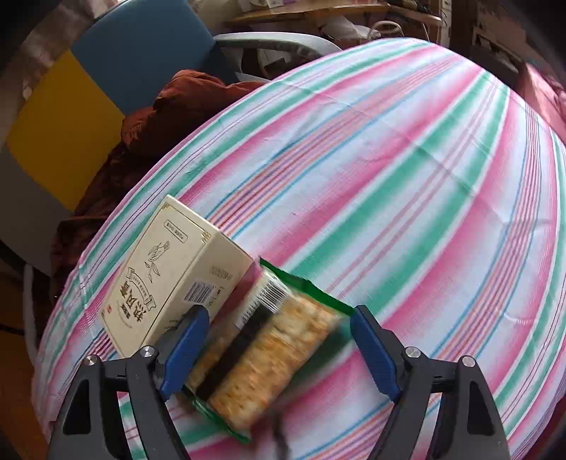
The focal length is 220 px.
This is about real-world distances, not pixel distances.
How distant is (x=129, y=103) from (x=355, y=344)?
773 mm

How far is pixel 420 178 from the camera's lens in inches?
5.16

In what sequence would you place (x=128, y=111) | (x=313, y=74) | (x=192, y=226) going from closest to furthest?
(x=192, y=226)
(x=313, y=74)
(x=128, y=111)

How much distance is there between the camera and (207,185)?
176 mm

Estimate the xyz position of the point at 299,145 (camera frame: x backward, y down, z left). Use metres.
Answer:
(-0.167, -0.084, -0.017)

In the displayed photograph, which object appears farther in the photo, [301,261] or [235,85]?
[235,85]

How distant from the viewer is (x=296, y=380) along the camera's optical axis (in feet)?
0.359

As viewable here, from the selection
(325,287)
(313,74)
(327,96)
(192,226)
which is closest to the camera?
(192,226)

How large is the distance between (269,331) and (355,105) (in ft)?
0.680

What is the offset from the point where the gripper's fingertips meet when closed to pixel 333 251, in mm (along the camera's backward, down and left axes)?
(-2, -34, -33)

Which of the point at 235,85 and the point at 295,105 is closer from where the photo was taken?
the point at 295,105

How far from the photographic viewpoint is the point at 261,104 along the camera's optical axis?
20.1cm

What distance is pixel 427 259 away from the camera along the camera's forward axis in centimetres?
11.3

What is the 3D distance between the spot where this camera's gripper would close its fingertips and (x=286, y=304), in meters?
0.022

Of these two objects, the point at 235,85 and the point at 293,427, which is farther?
the point at 235,85

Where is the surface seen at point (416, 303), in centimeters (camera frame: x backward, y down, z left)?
(-10.7, 3.4, -8.2)

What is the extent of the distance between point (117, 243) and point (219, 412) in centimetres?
19.4

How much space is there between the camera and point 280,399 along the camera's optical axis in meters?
0.107

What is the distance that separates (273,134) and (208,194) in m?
0.078

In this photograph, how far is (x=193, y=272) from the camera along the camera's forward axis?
3.64 inches

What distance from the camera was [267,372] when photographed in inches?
3.88

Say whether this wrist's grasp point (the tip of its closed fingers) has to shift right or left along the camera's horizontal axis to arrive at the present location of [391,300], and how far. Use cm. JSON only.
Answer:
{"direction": "right", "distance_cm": 6.5}

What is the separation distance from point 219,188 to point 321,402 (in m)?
0.172

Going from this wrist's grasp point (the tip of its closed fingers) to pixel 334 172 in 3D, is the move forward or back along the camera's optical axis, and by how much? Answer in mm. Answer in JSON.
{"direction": "forward", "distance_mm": 20}

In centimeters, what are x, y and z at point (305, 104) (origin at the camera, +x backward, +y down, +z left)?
(-18.5, -14.3, -2.8)

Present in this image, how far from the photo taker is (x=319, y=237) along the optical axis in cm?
13.6

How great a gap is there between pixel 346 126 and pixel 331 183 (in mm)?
66
